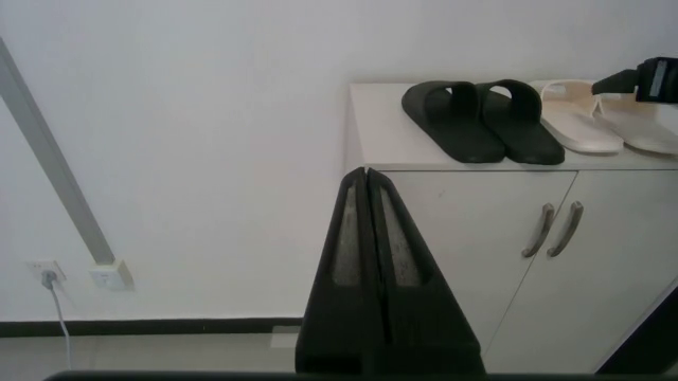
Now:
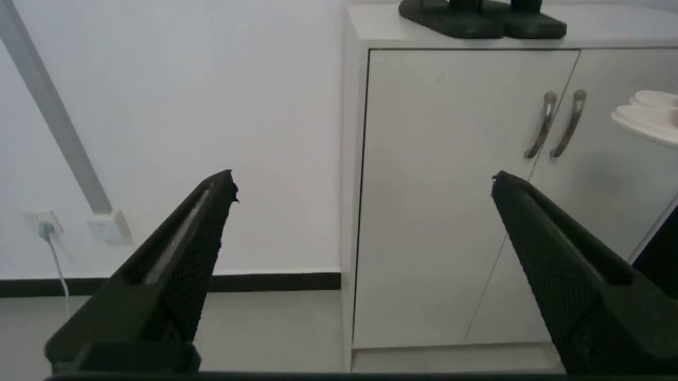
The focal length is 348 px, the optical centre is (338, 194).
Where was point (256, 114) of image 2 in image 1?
[259, 178]
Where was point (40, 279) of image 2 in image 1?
[41, 321]
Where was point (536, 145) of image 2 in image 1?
[535, 247]
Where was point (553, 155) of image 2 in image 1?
[551, 254]
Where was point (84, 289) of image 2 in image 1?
[84, 330]
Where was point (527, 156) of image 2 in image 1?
[525, 255]
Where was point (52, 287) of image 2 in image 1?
[51, 328]
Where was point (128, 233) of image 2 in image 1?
[131, 282]
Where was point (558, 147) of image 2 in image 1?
[557, 248]
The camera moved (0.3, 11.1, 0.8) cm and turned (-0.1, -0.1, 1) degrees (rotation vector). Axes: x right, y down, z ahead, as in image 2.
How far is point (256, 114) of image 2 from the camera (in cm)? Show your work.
In image 1: (259, 178)
Lens distortion: small
Corrected for the turn = (259, 178) rotated by (0.1, 0.1, -1) degrees = (259, 179)
Shift in y = 179 - 114 = 65 px
Pixels from centre = 179 - 194 = -15 px
Depth = (focal length * move down - pixels from centre * move ahead) / shift = (348 * 11.1 - (-15) * 0.8) / 65 = (3862.8 - (-12)) / 65 = 3874.8 / 65 = 59.6 cm
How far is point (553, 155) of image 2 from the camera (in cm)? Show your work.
In image 1: (551, 254)
Lens distortion: small
Corrected for the turn = (551, 254) rotated by (0.1, 0.1, -1) degrees = (553, 250)
Shift in y = 250 - 155 = 95 px
Pixels from centre = 250 - 194 = 56 px
Depth = (focal length * move down - pixels from centre * move ahead) / shift = (348 * 11.1 - 56 * 0.8) / 95 = (3862.8 - 44.8) / 95 = 3818 / 95 = 40.2 cm
